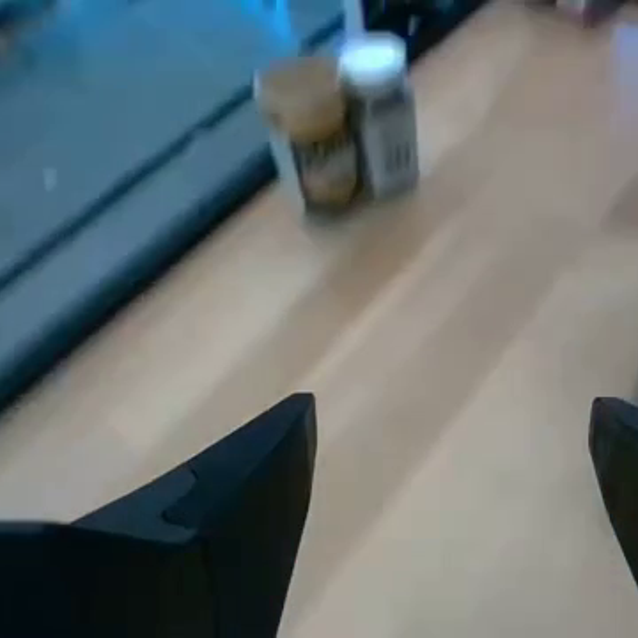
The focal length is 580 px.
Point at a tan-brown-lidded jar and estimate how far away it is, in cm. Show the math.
Pixel: (298, 91)
Edges: (290, 61), (333, 209)
Span in the image = √((333 − 290)² + (209 − 61)²) = 154 px
Actual span ≈ 10.3 cm
Depth = focal length × actual span / span in the image = 580 × 10.3 / 154 = 38.8 cm
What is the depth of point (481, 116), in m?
0.513
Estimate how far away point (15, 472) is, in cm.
35.3
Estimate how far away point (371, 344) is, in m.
0.383
